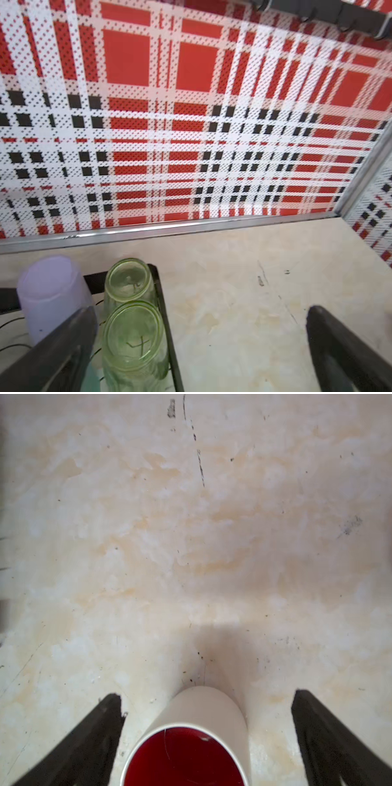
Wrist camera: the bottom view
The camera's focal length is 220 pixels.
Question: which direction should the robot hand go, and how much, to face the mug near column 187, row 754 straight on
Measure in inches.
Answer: 0.7 to the left; 5.5 down

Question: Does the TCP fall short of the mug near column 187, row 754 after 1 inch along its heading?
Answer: Yep

